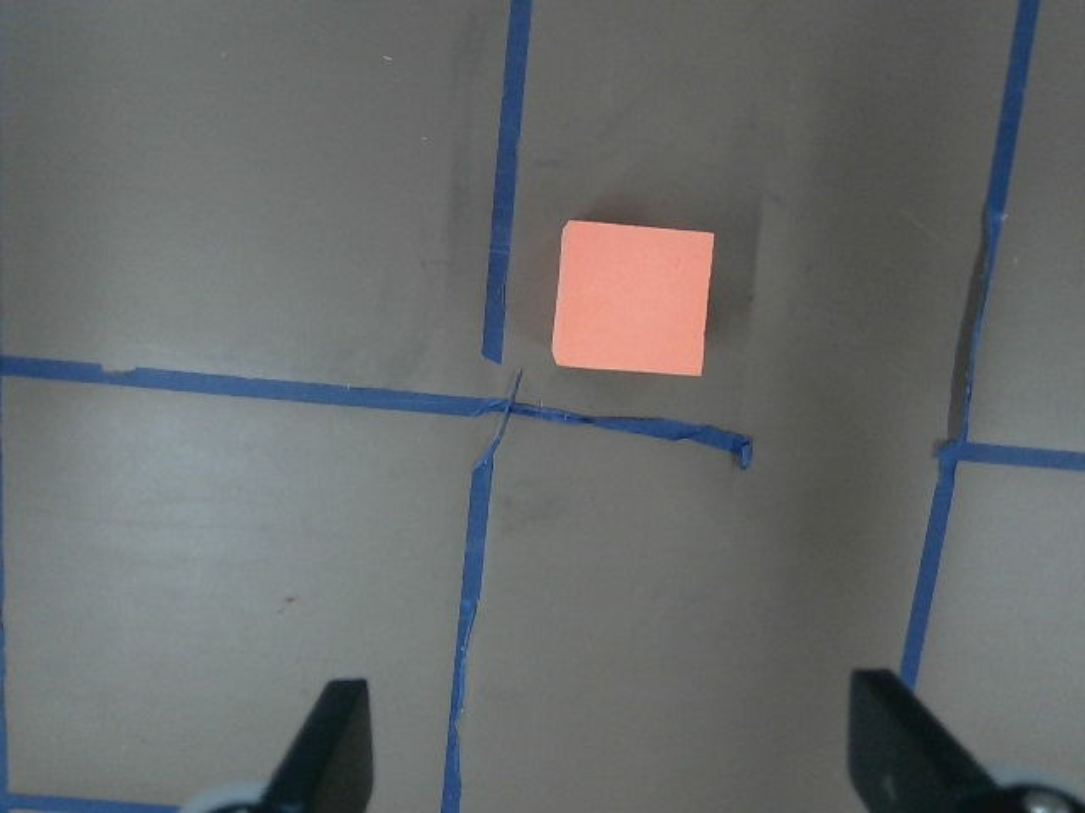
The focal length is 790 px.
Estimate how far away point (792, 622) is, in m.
0.417
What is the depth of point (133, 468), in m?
0.395
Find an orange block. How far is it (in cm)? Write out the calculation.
Pixel: (634, 280)
Edge pixels: (558, 292), (705, 304)
Span in the image = sqrt((705 - 558)**2 + (304 - 292)**2) = 147 px
Real span ~ 6.1 cm
Depth = focal length * real span / span in the image = 790 * 6.1 / 147 = 32.8 cm
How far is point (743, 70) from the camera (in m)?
0.367
